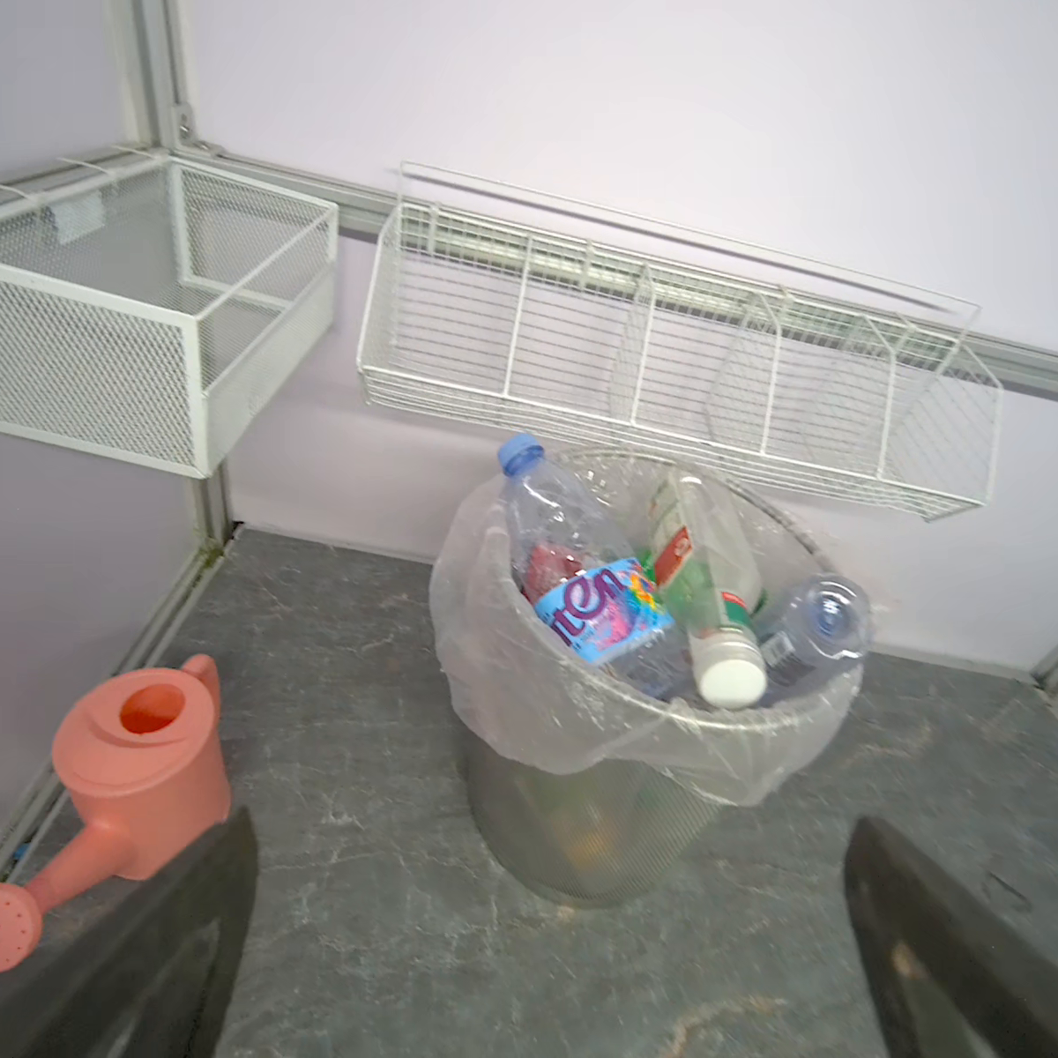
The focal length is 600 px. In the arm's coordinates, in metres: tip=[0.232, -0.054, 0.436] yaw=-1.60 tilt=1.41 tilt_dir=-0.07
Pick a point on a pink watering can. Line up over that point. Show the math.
Pink watering can: pixel (137, 778)
Where the gripper would land: below the image
Error right in the image ≈ -0.193 m
Error up in the image ≈ 0.178 m
Image right, in the arm's axes = (cos(yaw), sin(yaw)) = (cos(-1.60), sin(-1.60)) = (-0.029, -1.000)
Image up, in the arm's axes = (-sin(yaw), cos(yaw)) = (1.000, -0.029)
Move = error right * image right + error up * image up = -0.193 * (-0.029, -1.000) + 0.178 * (1.000, -0.029) = (0.184, 0.188) m
New position = tip + move = (0.232, -0.054) + (0.184, 0.188) = (0.416, 0.134) m
Distance to move = sqrt(0.184^2 + 0.188^2) = 0.263 m
Lined up before the move (within 0.02 m)? 0.263 >= 0.02, so no
